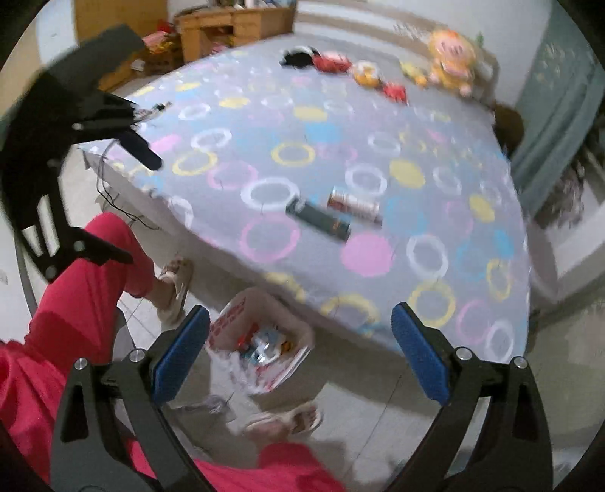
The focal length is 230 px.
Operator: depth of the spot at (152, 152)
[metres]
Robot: Estimated at 0.172 m.
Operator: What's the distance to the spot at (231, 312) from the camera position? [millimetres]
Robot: About 586 mm from the camera.
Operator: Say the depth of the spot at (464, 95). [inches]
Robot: The depth is 42.3 in.
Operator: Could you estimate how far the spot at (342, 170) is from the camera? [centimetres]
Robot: The camera is 53.3 cm from the spot at (342, 170).
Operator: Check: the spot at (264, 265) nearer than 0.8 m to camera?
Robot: yes
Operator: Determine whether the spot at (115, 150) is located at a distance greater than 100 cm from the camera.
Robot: no
